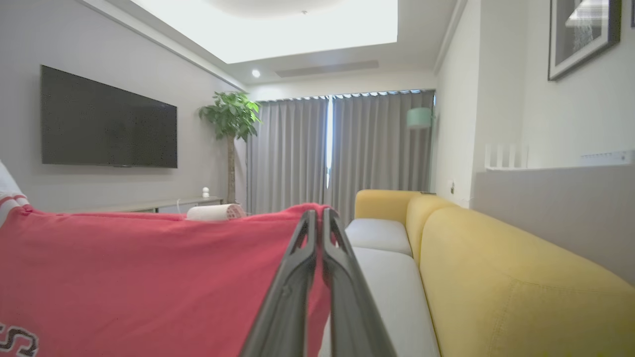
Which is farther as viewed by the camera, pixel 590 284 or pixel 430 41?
pixel 430 41

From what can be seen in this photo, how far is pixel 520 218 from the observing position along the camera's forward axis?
3.130ft

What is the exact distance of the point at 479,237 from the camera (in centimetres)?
73.8

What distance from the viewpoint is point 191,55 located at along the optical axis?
2926mm

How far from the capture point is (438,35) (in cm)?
248.5

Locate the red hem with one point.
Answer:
(265, 218)

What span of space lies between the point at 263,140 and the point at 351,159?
1519 millimetres

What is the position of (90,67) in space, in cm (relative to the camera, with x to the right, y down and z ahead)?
(-192.1, -110.5, 196.1)

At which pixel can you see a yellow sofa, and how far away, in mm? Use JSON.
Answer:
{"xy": [496, 267], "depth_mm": 534}

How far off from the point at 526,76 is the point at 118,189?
3305 mm

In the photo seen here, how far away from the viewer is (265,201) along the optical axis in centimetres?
412.0

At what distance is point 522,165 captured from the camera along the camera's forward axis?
1396 millimetres

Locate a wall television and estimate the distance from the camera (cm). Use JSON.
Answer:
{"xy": [109, 122], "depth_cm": 207.3}

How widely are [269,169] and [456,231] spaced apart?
349.5 centimetres

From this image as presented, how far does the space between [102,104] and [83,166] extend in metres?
0.553

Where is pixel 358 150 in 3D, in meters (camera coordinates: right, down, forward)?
(0.596, -0.699, 3.614)

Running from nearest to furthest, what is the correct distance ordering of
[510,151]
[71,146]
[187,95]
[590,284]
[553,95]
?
1. [590,284]
2. [553,95]
3. [510,151]
4. [71,146]
5. [187,95]

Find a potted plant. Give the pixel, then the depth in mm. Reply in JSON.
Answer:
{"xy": [230, 119], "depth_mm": 3183}

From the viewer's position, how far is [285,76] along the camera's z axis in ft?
12.143

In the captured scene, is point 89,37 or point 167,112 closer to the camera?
point 89,37

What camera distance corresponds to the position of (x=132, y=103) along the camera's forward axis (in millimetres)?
2255
